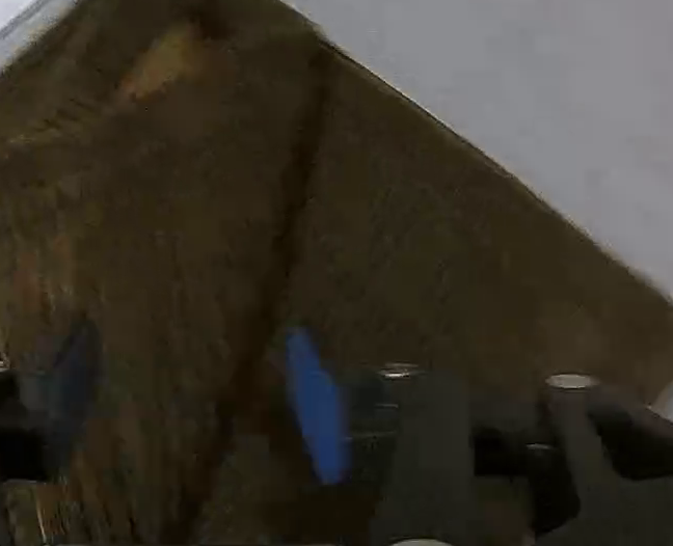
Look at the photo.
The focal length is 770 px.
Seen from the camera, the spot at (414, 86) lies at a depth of 27.5 centimetres.
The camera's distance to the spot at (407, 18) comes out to 29.1 centimetres.
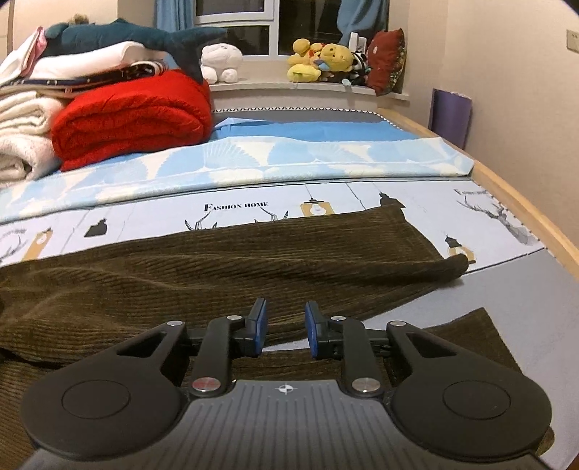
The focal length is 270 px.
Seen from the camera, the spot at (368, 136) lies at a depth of 93.2 centimetres.
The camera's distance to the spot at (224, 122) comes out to 91.6 centimetres.
